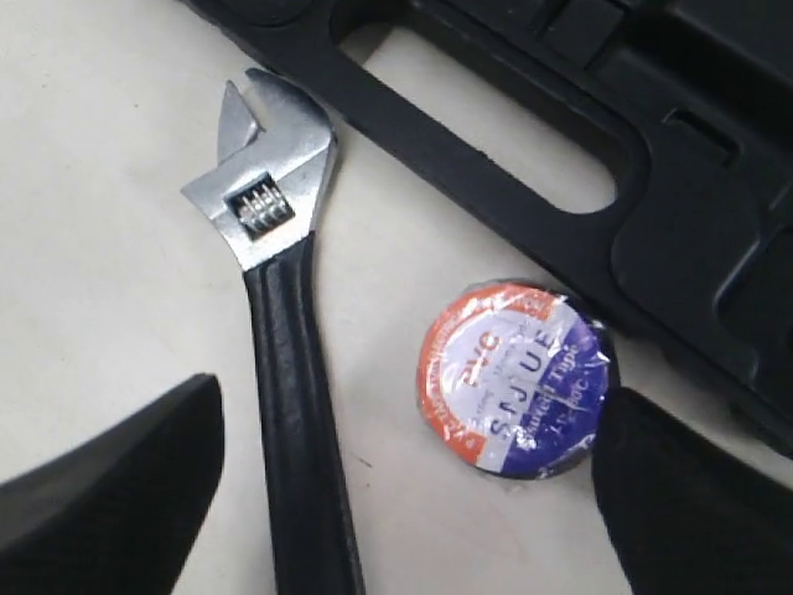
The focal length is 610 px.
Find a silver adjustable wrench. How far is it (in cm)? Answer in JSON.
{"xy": [279, 247], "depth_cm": 18.4}
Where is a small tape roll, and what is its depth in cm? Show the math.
Position in the image: (518, 377)
Edges: (477, 467), (549, 293)
Size in pixels = sqrt((549 - 477)^2 + (467 - 293)^2) = 188 px
Physical size: about 5.0 cm
Depth = focal length * physical size / size in pixels = 610 * 5.0 / 188 = 16.2 cm
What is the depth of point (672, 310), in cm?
15.2
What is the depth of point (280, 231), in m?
0.184
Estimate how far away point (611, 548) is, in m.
0.100
